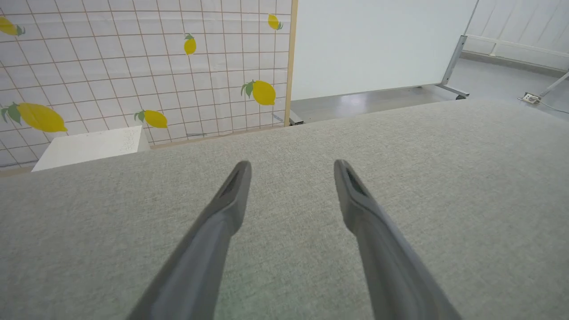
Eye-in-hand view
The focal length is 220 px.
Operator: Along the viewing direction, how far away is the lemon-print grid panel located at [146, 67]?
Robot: about 56.1 centimeters
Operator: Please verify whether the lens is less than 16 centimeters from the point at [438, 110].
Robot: no
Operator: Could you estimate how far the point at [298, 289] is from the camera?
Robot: about 10.6 centimeters
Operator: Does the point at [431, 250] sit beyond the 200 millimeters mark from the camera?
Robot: no
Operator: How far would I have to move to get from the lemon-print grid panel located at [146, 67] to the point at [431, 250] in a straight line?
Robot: about 67.9 centimeters
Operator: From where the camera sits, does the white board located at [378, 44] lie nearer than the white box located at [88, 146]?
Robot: no
